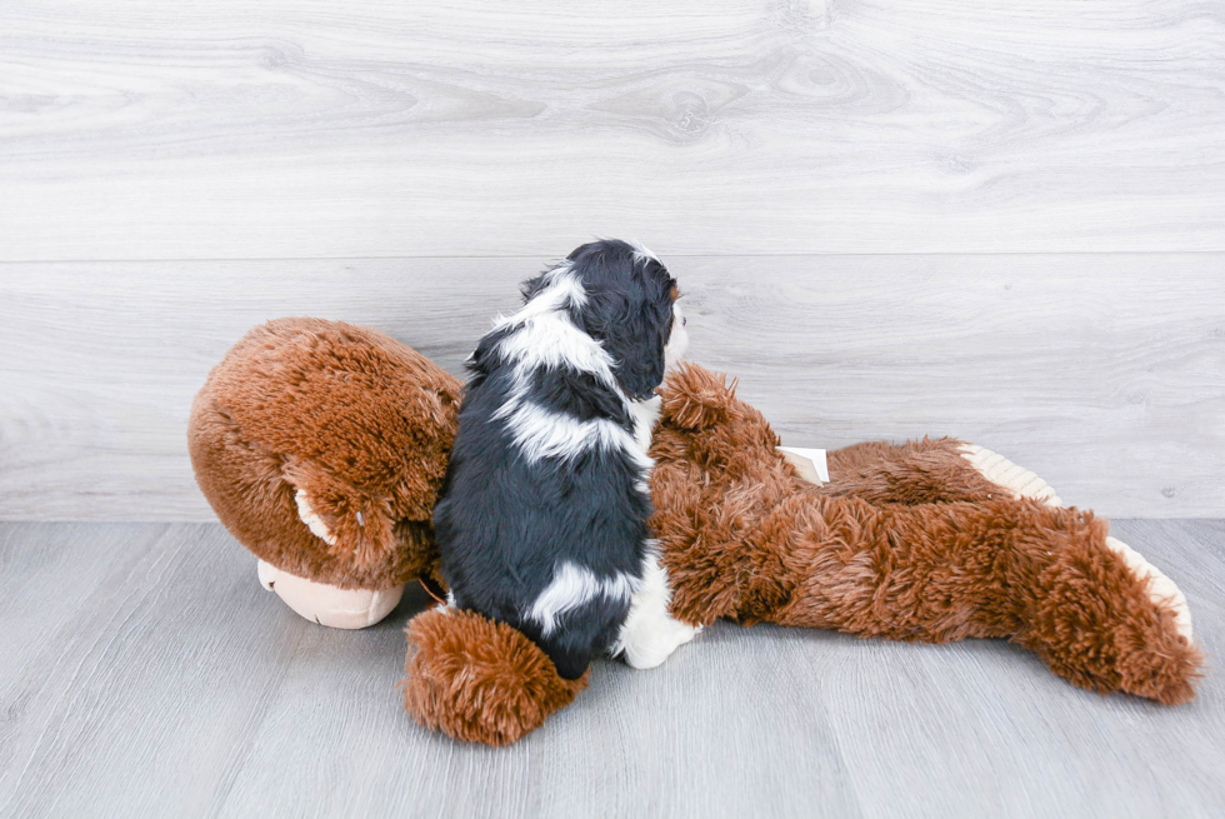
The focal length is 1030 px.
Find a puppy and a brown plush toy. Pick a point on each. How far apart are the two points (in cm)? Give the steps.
Puppy: at (565, 462), depth: about 57.7 cm
Brown plush toy: at (708, 529), depth: about 63.4 cm
Gap in the image plane: about 9.6 cm
Depth gap = 63.4 - 57.7 = 5.7 cm
Distance = sqrt(gap in the image plane^2 + depth gap^2) = sqrt(9.6^2 + 5.7^2) = 11.2 cm
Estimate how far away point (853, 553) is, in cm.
62.4
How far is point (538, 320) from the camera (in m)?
0.60
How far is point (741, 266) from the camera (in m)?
0.73
